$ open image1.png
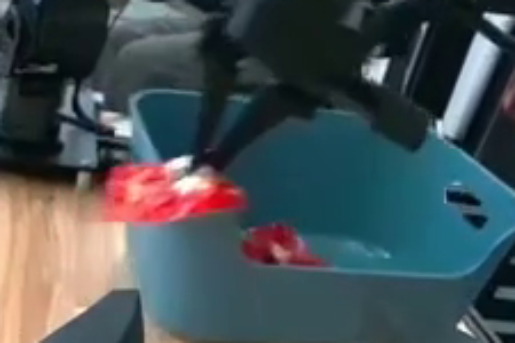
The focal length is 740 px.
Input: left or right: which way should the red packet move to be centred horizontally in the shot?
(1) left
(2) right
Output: (2) right
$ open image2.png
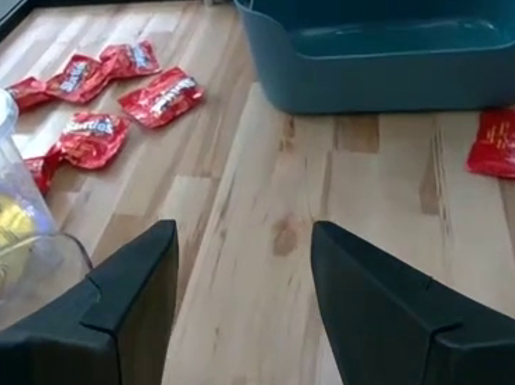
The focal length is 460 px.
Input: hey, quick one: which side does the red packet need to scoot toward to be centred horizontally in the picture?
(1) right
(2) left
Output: (1) right
